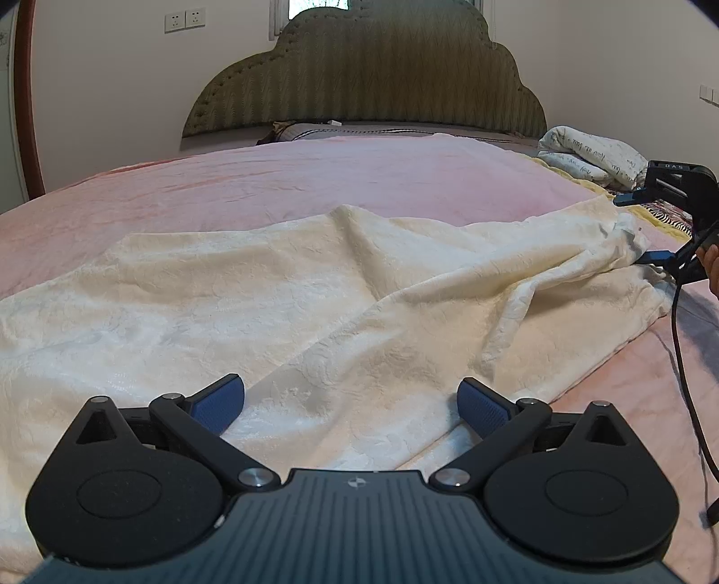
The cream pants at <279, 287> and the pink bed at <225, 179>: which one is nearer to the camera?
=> cream pants
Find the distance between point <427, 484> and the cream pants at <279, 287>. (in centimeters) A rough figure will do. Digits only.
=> 16
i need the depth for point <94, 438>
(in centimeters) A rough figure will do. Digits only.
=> 7
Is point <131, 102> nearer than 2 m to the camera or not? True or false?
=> True.
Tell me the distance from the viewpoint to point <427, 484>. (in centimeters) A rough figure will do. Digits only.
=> 6
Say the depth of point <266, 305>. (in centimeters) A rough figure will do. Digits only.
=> 20
